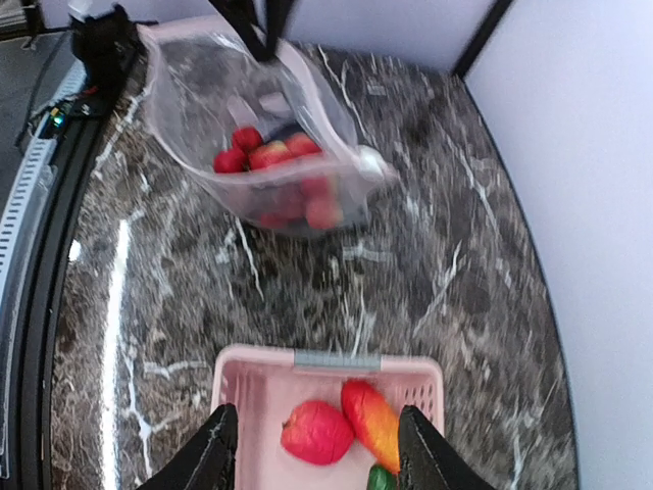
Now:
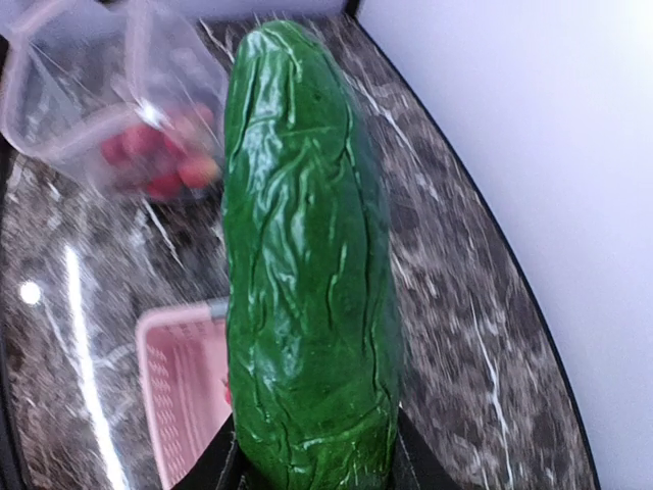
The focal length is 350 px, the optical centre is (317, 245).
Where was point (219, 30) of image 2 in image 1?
[336, 60]
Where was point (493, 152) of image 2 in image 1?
[569, 251]
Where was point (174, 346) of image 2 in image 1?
[239, 375]
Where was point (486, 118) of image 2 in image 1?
[571, 217]
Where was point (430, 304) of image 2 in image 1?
[481, 387]
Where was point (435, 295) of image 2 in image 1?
[487, 380]
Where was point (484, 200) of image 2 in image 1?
[549, 296]
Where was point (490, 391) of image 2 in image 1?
[511, 479]
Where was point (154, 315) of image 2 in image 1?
[237, 348]
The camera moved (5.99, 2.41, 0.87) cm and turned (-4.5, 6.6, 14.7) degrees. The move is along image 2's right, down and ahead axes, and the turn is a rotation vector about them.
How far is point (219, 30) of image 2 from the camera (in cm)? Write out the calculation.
Same point in image 1: (336, 60)
Lens distortion: too large to triangulate
Estimated depth ≈ 58.9 cm
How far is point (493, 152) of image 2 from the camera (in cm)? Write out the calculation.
Same point in image 1: (569, 251)
Lens distortion: too large to triangulate
Estimated depth ≈ 51.8 cm
